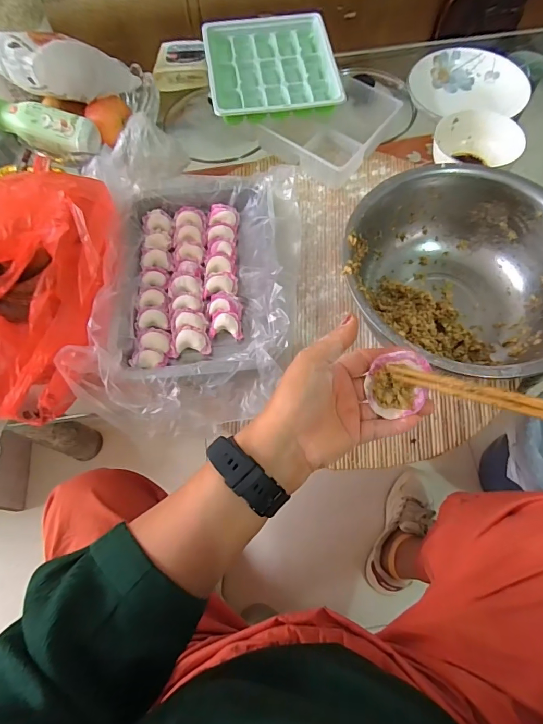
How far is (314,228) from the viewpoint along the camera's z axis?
0.604m

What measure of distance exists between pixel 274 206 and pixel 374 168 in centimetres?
20.8

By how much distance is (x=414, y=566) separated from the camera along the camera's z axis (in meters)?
0.700

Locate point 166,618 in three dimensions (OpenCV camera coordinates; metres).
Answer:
(-0.072, 0.177, 0.277)

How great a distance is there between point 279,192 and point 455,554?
52.9cm

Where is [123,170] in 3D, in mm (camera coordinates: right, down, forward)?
(-214, -277, 591)

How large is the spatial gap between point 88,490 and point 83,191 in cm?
36.5

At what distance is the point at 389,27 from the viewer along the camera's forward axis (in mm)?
1105

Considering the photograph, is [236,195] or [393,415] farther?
[236,195]

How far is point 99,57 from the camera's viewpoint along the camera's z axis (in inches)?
22.47

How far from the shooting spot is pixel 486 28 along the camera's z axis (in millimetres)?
1122

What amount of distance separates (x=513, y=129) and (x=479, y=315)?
302 millimetres

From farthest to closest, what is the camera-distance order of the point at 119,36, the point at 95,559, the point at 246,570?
the point at 119,36
the point at 246,570
the point at 95,559

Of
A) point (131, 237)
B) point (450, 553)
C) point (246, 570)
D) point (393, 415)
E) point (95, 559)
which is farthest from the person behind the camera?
point (246, 570)

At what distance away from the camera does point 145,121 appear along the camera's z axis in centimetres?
58.4

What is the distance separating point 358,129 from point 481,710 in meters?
0.779

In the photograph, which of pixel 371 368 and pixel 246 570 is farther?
pixel 246 570

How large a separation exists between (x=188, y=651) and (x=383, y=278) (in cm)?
50.0

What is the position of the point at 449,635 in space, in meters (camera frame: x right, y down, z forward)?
(0.185, 0.283, 0.408)

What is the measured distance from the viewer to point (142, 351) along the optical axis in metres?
0.507

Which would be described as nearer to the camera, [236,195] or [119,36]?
[236,195]

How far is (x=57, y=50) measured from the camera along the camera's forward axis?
0.525m

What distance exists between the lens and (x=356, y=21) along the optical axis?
43.12 inches
